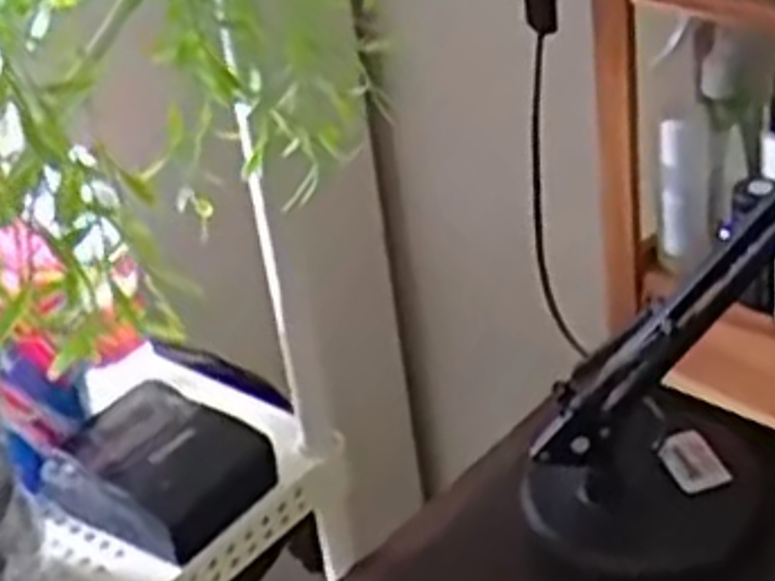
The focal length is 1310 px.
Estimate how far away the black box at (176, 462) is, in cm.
69.0
